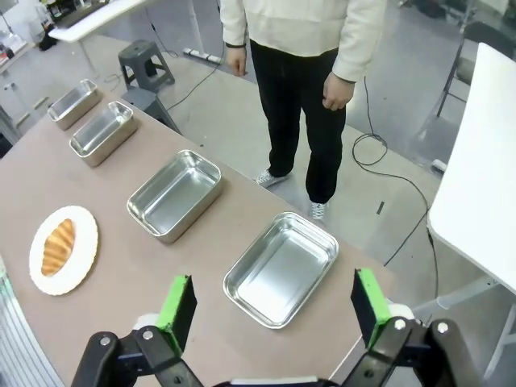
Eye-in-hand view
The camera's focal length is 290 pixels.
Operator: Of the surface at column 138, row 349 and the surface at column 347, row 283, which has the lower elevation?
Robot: surface at column 347, row 283
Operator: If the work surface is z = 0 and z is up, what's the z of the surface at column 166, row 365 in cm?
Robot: 42
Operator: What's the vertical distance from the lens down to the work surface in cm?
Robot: 51
